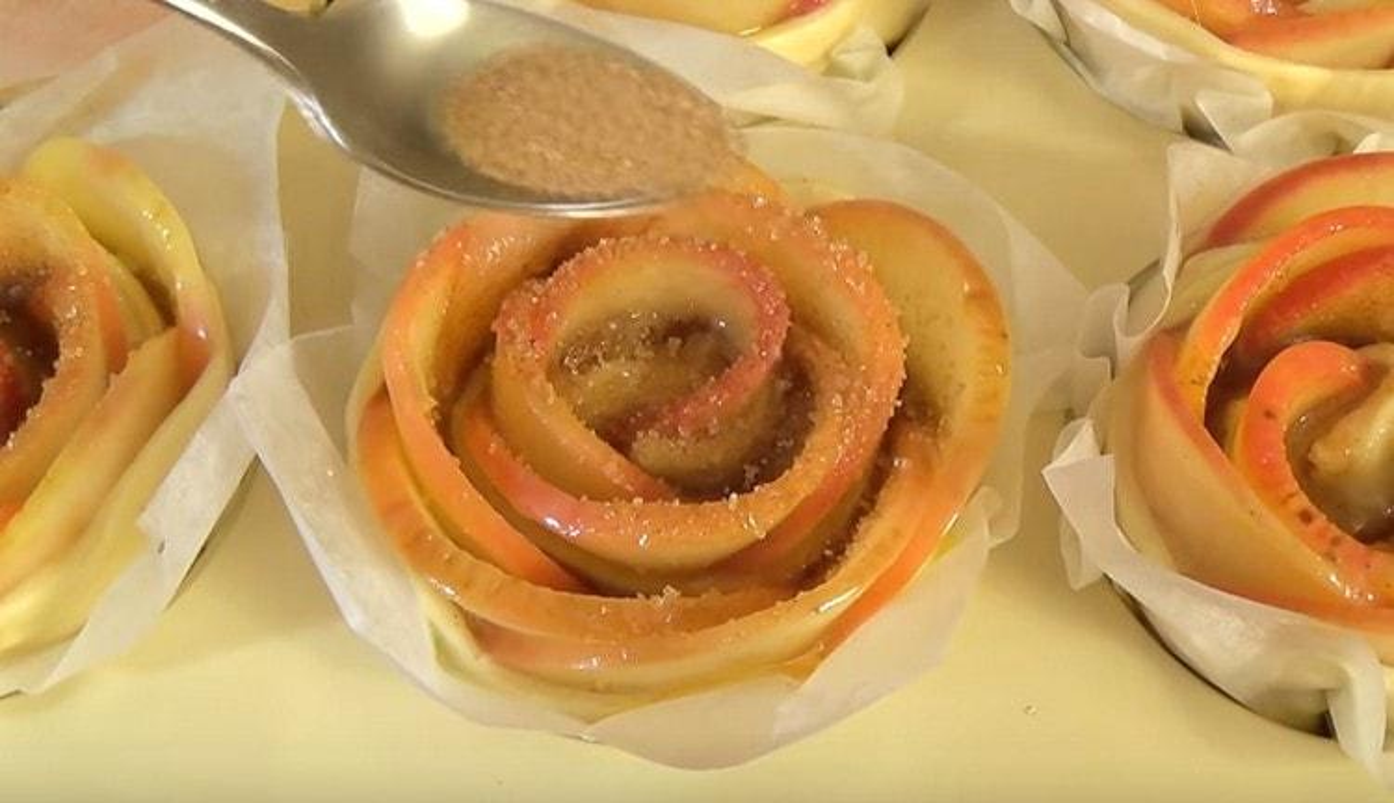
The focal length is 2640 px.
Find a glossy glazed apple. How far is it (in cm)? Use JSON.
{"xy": [651, 422], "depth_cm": 31.3}
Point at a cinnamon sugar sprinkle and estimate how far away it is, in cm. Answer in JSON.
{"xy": [584, 127], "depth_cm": 31.6}
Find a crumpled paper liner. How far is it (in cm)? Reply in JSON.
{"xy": [740, 707], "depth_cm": 29.6}
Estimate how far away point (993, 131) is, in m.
0.35
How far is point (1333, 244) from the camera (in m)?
0.31
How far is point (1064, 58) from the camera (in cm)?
36.2
